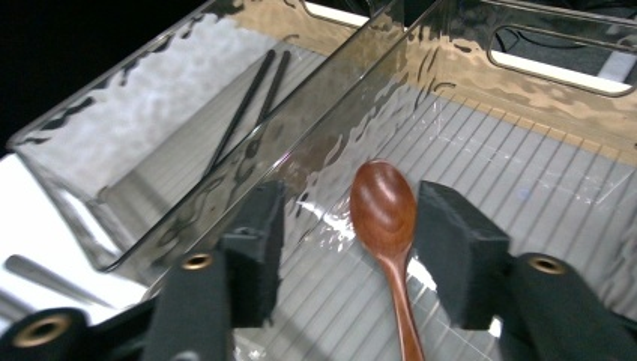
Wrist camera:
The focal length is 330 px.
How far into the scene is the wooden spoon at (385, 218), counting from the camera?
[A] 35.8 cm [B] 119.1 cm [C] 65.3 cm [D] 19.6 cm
[D] 19.6 cm
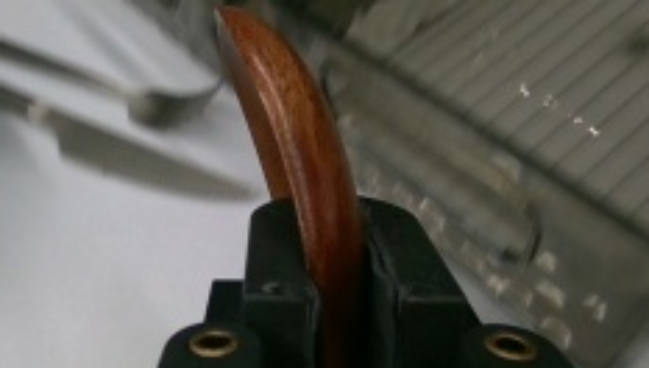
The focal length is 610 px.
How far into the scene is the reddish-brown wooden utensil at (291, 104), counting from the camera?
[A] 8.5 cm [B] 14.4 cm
[A] 8.5 cm
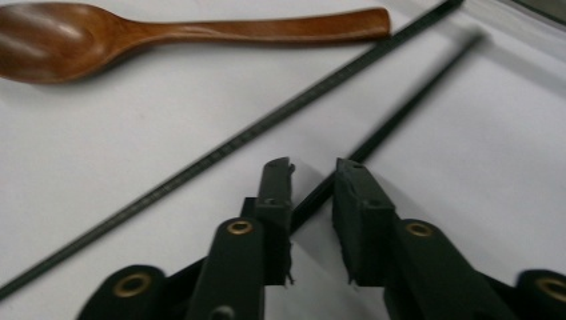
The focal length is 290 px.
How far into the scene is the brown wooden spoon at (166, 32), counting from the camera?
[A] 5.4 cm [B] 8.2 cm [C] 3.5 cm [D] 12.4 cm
[D] 12.4 cm
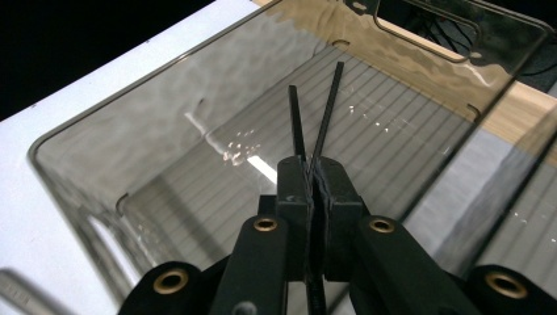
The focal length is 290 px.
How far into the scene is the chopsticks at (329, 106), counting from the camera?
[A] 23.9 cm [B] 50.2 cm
[A] 23.9 cm
